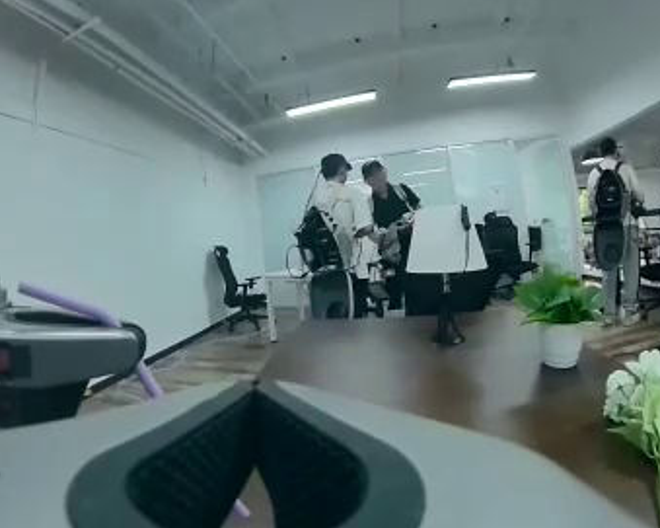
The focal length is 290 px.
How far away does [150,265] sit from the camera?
8.672 feet

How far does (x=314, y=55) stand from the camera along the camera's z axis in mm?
3570

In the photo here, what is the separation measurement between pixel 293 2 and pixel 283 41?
67.0 cm

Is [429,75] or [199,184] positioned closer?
[199,184]

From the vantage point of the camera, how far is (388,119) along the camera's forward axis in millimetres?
4512

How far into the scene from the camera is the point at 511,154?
4.224 metres

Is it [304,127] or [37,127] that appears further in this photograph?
[304,127]

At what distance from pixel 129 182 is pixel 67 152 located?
0.741m

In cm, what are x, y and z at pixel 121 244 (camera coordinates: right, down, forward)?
(-189.9, -16.2, 226.6)

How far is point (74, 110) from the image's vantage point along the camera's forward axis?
5.481 feet

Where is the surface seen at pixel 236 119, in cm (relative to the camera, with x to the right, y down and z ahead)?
(-148.2, -240.6, 436.6)

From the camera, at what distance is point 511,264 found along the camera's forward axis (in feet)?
12.933

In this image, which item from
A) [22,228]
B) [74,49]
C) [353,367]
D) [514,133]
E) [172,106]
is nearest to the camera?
[353,367]

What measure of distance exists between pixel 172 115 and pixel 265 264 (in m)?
2.873

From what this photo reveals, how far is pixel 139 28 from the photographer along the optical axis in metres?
2.162

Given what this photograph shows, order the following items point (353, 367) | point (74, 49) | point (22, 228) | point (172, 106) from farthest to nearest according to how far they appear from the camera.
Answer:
point (172, 106)
point (74, 49)
point (22, 228)
point (353, 367)

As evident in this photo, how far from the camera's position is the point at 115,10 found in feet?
5.899

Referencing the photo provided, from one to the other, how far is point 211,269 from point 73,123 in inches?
99.30

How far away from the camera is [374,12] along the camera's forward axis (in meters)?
2.895

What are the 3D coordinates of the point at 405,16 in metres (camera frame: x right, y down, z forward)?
(1.085, -2.998, 3.001)

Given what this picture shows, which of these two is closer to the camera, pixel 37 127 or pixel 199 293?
pixel 37 127

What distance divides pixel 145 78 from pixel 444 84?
4366 millimetres

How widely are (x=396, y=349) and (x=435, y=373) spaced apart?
17.5 centimetres
